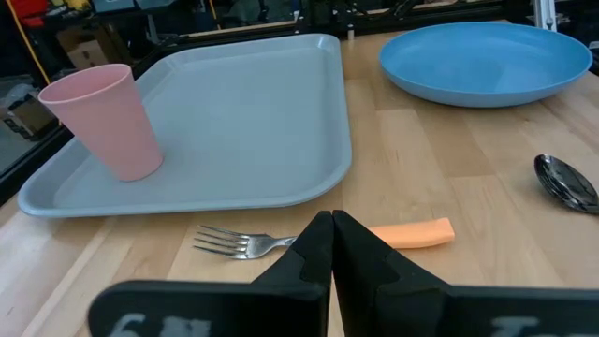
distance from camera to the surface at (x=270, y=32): 62.8 centimetres
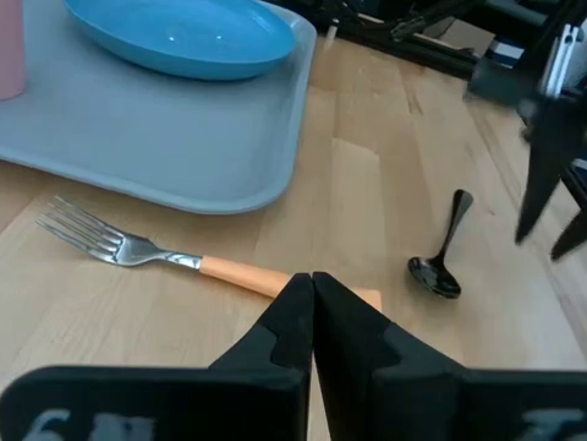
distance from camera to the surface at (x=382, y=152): 39.1 centimetres
